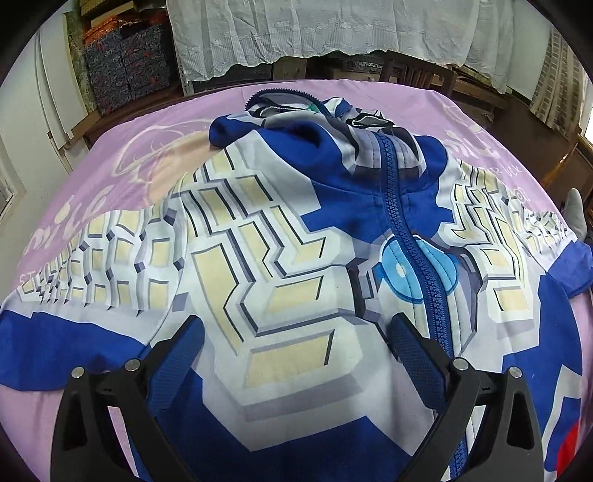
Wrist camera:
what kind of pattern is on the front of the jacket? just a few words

angular, 3d-looking geometric shapes

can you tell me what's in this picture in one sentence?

a white and blue zip-up jacket with a geometric print is spread out on a pinkish-purple sheet, with two dark gripper fingers in front and a white cloth hanging in the background.

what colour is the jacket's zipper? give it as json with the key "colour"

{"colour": "blue"}

From this vantage point, how far off is the zip-up jacket at pixel (281, 237)?

144 millimetres

Which lies at a shorter distance from the camera: the surface at (327, 409) or the pink sheet at pixel (122, 148)?

the surface at (327, 409)

